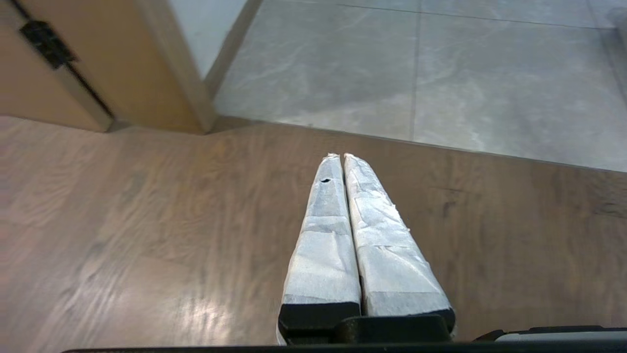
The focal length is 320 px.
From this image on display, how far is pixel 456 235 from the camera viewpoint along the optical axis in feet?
2.41

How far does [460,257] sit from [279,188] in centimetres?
44.9

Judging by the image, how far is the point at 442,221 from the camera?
0.75 metres

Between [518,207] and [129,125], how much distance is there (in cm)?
106.3

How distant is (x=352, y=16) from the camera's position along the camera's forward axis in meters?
1.16

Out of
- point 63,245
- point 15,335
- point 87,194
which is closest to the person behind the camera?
point 15,335

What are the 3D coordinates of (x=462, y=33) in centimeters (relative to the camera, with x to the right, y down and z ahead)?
(51.8, -51.4, 110.1)

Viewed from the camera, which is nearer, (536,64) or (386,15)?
(536,64)

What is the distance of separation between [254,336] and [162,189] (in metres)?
0.43

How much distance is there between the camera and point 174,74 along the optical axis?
71.7 centimetres

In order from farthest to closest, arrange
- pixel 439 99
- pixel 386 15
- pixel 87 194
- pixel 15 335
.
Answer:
pixel 386 15 → pixel 439 99 → pixel 87 194 → pixel 15 335

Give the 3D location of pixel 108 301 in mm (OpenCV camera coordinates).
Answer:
(-440, 257, 684)

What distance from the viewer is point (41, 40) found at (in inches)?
26.94

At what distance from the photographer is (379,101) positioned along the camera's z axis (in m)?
0.95

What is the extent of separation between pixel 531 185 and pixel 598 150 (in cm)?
23.3

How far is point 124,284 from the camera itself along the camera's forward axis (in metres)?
0.70

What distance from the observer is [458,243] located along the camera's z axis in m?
0.72

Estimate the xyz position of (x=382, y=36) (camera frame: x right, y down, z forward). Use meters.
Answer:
(0.240, -0.504, 1.102)

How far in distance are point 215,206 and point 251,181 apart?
0.353 feet

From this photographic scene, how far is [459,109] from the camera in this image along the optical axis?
925 millimetres

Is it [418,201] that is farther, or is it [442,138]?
[442,138]

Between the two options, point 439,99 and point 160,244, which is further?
point 439,99

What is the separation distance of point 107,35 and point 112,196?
38.4 cm
